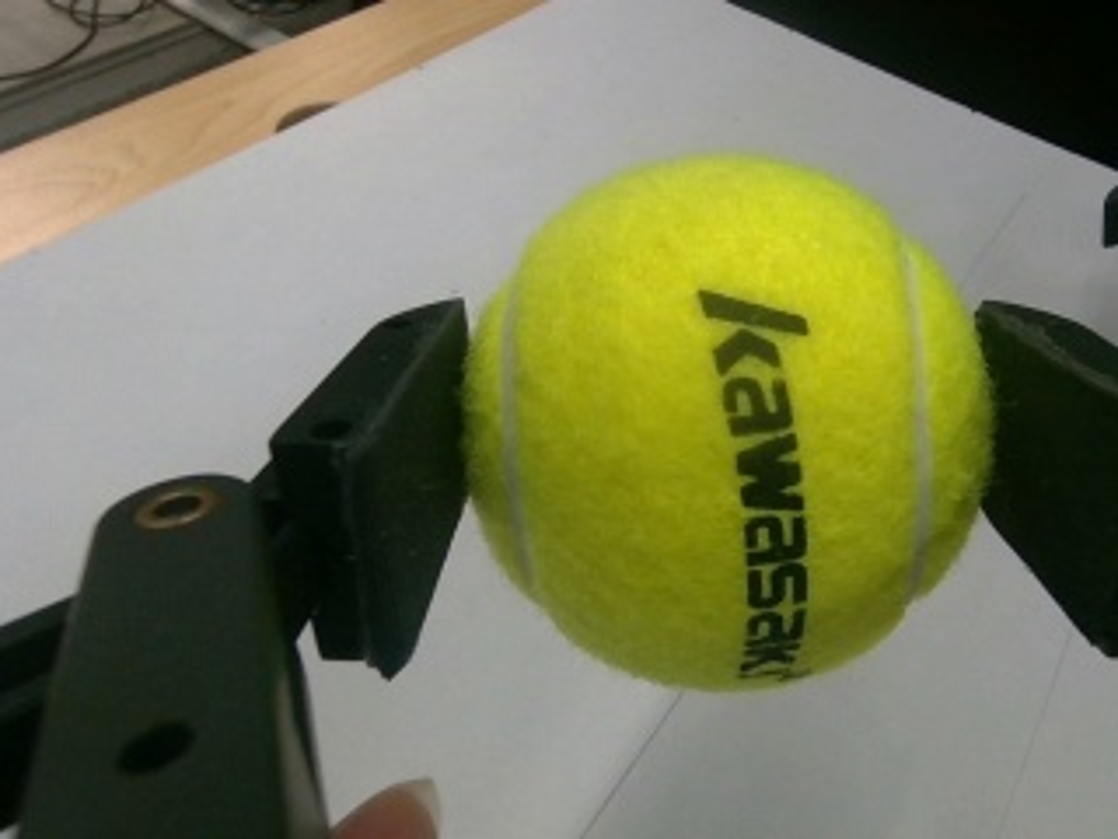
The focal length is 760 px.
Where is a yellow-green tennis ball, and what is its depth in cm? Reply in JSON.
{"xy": [728, 393], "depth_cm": 6.2}
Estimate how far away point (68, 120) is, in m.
1.43
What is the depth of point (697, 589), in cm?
6.7
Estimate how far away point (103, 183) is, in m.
0.35
